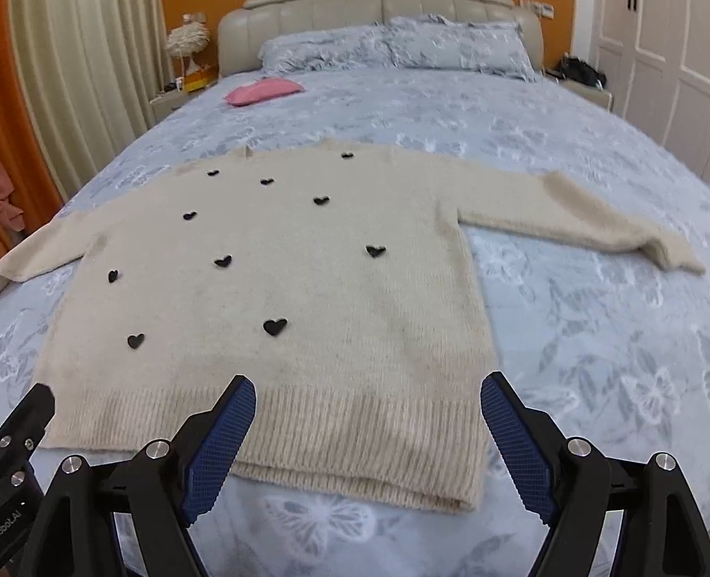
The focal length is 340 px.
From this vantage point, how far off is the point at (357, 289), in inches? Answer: Approximately 11.7in.
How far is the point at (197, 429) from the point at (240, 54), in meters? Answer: Roughly 1.992m.
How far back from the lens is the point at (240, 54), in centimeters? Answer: Approximately 144.8cm.
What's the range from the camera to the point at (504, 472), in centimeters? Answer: Its depth is about 18.4cm.
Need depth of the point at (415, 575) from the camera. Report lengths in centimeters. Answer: Close to 14.5cm.
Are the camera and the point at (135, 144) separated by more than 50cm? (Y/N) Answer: Y
